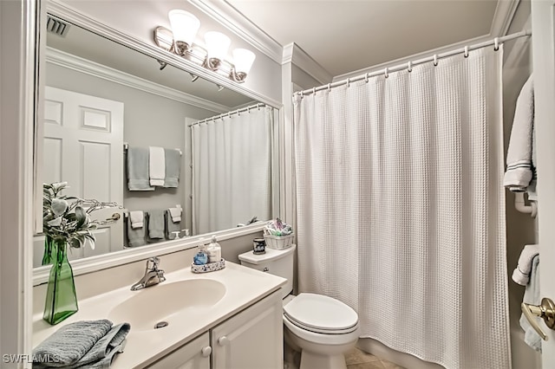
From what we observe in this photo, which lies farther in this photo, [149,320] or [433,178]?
[433,178]

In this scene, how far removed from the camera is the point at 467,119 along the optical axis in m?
1.34

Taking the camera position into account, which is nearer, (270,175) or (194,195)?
(194,195)

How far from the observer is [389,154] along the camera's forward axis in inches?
61.8

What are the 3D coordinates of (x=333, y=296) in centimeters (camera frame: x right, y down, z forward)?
(43, 87, 181)

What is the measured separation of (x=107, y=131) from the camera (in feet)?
3.51

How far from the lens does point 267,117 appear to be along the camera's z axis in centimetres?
195

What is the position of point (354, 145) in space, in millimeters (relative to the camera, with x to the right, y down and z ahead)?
(559, -281, 1700)

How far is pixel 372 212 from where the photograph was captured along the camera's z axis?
5.41 feet

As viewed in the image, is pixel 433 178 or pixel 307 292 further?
pixel 307 292

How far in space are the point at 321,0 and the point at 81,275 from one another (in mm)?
1903

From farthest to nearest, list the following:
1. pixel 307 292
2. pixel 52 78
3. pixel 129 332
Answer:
pixel 307 292
pixel 52 78
pixel 129 332

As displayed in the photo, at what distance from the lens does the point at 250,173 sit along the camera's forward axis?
1.85m

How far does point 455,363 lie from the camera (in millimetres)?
1345

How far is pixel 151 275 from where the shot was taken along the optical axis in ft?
3.48

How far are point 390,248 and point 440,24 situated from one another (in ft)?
5.36

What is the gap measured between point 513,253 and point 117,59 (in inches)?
93.2

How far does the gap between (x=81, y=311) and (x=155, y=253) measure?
0.35 meters

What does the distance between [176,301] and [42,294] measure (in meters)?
0.48

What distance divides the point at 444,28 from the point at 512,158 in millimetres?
1264

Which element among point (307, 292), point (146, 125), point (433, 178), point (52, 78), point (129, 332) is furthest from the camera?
point (307, 292)

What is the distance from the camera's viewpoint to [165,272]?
3.92ft

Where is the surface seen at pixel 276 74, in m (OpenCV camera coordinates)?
(-0.01, -0.93, 1.98)
